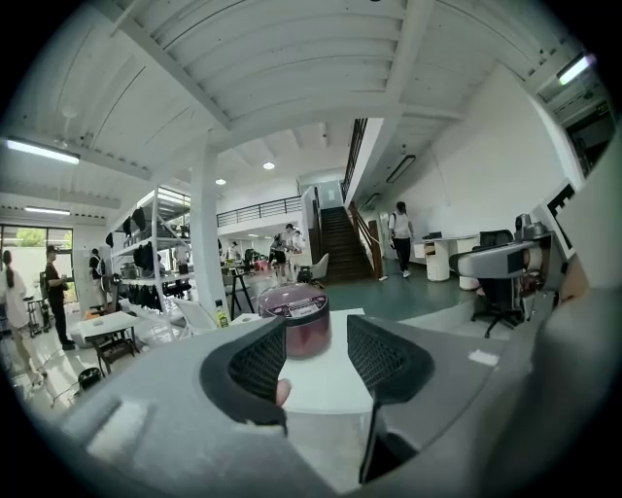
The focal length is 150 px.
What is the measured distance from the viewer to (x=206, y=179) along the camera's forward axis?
1456 mm

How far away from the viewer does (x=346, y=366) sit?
1.272 feet

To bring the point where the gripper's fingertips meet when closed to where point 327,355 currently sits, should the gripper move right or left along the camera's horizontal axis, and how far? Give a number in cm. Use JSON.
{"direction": "right", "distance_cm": 4.4}

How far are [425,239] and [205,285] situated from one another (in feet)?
10.992

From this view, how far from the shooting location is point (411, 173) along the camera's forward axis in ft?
9.572

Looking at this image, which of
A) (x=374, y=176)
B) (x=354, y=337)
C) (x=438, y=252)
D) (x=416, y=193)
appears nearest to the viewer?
(x=354, y=337)

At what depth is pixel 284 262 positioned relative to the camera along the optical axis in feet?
11.780

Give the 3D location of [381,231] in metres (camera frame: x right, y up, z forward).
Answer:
(2.389, 0.460, 4.802)

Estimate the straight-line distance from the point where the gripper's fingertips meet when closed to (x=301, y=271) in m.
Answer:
1.496

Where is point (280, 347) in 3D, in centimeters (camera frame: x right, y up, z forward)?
(-2.2, -7.0, 8.6)

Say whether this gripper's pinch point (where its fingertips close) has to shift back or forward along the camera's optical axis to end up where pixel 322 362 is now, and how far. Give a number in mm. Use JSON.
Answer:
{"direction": "forward", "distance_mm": 314}

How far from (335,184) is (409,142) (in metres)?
3.978

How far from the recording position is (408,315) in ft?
4.510

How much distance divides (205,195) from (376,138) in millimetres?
2435

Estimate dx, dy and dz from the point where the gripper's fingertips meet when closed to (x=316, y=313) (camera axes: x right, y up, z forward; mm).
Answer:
(3, -159, 312)

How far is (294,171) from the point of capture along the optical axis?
5.456 m

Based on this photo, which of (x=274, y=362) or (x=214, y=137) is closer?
(x=274, y=362)

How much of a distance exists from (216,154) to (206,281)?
5.407 ft

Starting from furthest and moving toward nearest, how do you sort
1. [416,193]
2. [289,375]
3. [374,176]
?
[374,176]
[416,193]
[289,375]

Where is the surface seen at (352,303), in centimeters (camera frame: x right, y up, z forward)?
(57.9, -87.5, 201.4)

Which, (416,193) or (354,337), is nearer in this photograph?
(354,337)

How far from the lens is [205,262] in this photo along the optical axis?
1.385 meters

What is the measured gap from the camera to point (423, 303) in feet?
4.976

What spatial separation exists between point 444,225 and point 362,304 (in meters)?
2.104

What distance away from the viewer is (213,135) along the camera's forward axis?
4.663 ft

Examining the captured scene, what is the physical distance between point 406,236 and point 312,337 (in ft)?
10.199

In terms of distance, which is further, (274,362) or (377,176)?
(377,176)
